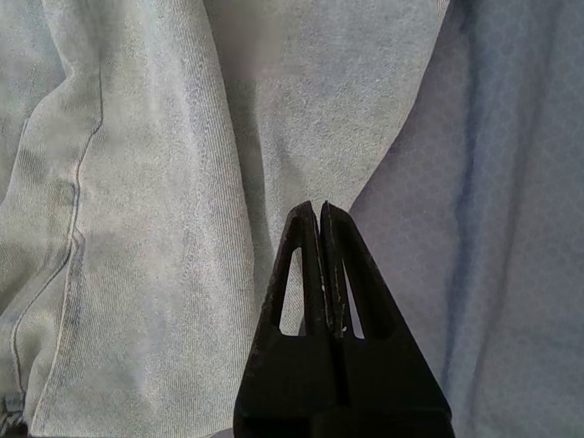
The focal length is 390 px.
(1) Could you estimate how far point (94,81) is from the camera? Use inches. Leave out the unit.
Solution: 9
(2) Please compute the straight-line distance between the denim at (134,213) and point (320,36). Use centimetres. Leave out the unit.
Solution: 14
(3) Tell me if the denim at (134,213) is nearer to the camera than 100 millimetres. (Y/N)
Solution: N
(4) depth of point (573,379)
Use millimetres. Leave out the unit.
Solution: 216
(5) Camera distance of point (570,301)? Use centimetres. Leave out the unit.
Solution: 21
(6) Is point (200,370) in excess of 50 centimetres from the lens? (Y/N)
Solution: N
